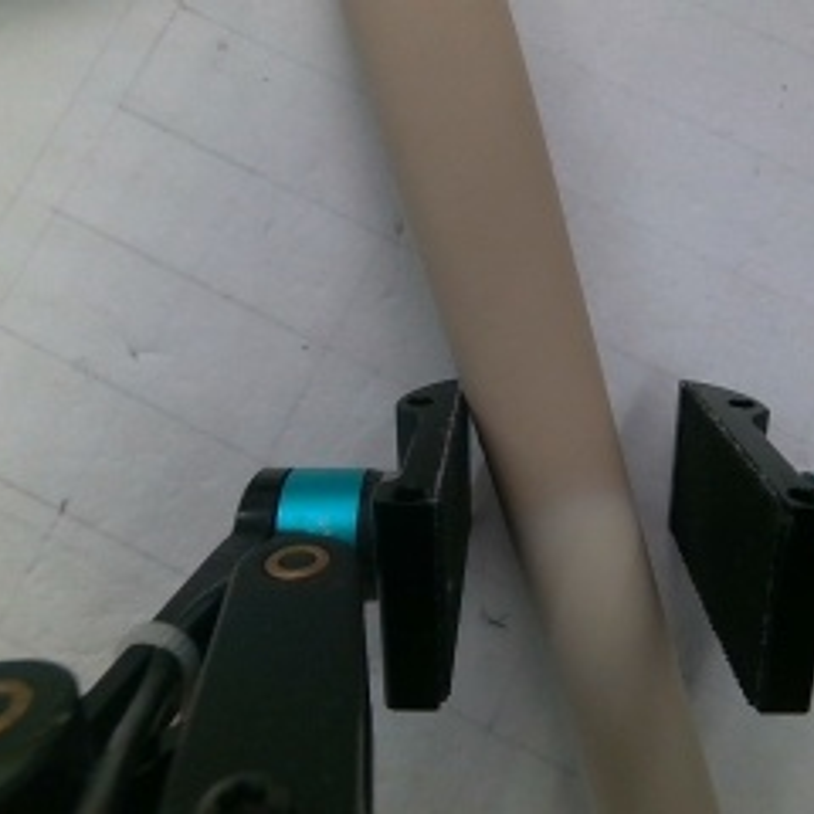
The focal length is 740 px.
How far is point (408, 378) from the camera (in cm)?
11.1
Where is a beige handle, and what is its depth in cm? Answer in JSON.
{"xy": [439, 45], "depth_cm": 8.7}
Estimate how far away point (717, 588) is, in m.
0.079
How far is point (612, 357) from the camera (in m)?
0.112
